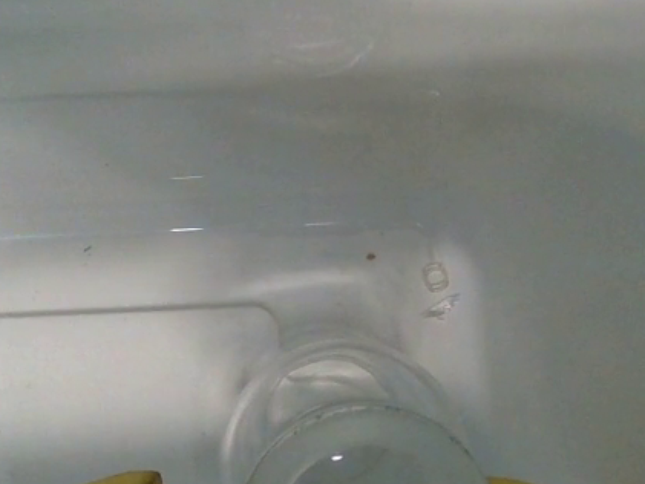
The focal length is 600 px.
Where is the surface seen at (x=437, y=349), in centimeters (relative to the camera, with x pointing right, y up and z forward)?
(3.0, -2.8, 15.3)

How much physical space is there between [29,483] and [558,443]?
0.139 meters

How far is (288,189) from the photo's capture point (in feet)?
0.518

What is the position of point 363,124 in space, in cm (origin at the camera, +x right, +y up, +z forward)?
(1.1, 3.0, 15.9)

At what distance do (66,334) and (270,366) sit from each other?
0.178ft

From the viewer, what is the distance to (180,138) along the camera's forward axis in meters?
0.159

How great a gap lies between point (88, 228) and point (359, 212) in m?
0.072

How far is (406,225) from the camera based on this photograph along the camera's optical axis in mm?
157

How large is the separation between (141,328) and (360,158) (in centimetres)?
7.2

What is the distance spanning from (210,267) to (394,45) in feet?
0.248

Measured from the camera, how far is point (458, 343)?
15.3 cm

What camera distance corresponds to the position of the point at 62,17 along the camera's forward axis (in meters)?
0.162

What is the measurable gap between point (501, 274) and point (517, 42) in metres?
0.061

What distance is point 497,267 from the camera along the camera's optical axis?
15.5 cm

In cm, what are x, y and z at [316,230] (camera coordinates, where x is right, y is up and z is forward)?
(-0.2, 0.3, 15.7)

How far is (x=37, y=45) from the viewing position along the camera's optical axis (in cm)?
16.1

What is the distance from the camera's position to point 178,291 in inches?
6.10

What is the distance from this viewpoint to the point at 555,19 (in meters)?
0.160
